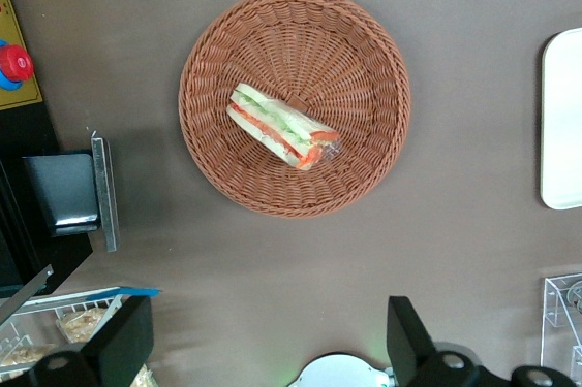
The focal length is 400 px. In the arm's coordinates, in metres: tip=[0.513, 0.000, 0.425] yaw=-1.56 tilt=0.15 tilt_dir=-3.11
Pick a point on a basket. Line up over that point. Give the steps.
Basket: at (305, 45)
Going straight down, the gripper lands at: (289, 136)
Error right in the image: about 0.021 m
Error up in the image: about 0.099 m
Image right, in the arm's axes = (cos(yaw), sin(yaw)) = (cos(-1.56), sin(-1.56)) = (0.011, -1.000)
Image up, in the arm's axes = (-sin(yaw), cos(yaw)) = (1.000, 0.011)
Move = error right * image right + error up * image up = 0.021 * (0.011, -1.000) + 0.099 * (1.000, 0.011) = (0.099, -0.020) m
Goal = tip + move = (0.513, 0.000) + (0.099, -0.020) = (0.612, -0.020) m
Length of the move = sqrt(0.099^2 + (-0.020)^2) = 0.101 m
Lined up already (within 0.02 m)? 0.101 >= 0.02, so no
